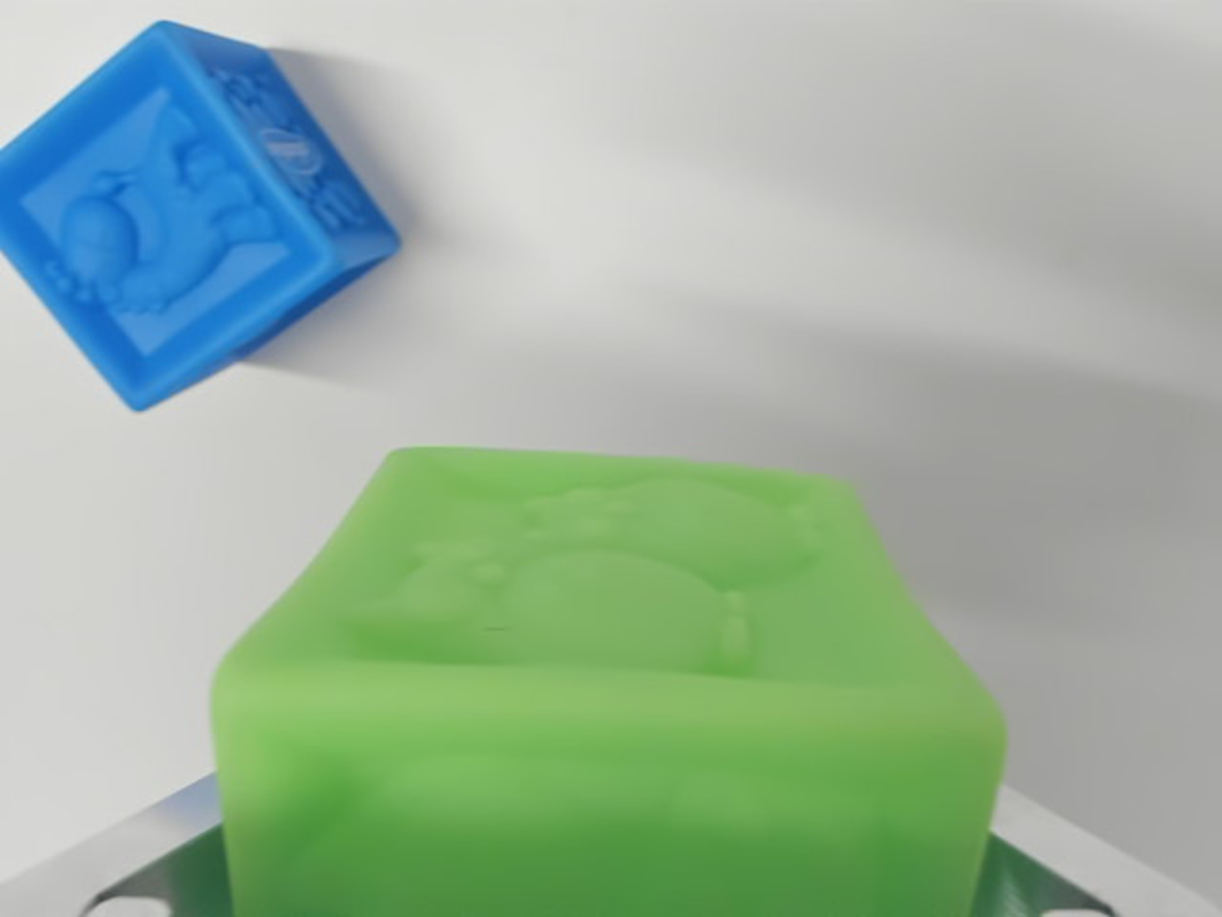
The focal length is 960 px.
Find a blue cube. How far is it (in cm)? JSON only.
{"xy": [184, 211], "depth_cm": 18.9}
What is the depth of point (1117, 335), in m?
0.24
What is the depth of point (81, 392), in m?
0.25
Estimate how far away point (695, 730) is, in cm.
7.0
